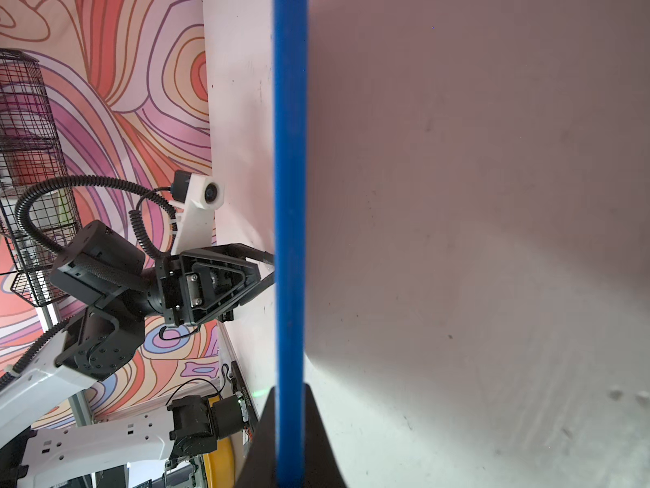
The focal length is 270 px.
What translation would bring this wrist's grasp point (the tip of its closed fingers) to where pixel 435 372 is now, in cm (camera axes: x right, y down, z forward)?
(6.8, 1.3, 5.9)

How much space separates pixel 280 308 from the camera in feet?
0.174

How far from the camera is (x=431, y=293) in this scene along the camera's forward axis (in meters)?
0.149

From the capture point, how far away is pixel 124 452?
15.15 inches

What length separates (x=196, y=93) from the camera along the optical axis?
56.1 cm

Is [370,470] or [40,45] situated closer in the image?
[370,470]

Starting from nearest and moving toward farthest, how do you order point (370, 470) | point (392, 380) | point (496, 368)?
point (496, 368) → point (392, 380) → point (370, 470)

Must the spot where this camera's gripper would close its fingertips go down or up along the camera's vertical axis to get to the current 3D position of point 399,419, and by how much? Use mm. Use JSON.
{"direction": "down", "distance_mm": 54}

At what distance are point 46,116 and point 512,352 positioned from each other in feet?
2.295

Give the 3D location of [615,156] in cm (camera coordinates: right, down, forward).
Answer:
(8.3, -2.4, 9.0)

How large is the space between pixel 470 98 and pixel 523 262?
0.065 meters

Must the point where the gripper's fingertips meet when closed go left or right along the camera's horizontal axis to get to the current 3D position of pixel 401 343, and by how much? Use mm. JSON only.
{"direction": "right", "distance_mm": 56}

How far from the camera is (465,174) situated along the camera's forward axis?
12.6 cm

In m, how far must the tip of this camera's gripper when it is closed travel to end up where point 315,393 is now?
0.209

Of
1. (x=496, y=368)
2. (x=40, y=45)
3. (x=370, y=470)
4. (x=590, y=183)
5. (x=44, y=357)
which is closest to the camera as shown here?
(x=590, y=183)

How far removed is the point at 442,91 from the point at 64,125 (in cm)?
65.9

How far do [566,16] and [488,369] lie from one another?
12.2 centimetres

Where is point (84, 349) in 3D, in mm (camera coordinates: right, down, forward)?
(-266, 109, 272)

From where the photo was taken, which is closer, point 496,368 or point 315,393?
point 496,368

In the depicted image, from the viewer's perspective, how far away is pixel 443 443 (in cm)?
15.5

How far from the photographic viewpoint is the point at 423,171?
14.3 cm

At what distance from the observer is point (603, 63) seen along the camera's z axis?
0.089 meters

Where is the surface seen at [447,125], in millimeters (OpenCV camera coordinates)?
(54, -49, 130)

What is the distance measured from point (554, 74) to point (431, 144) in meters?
0.047

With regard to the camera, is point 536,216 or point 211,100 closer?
point 536,216

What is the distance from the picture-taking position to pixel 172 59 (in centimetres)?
51.8

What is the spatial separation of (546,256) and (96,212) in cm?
72.0
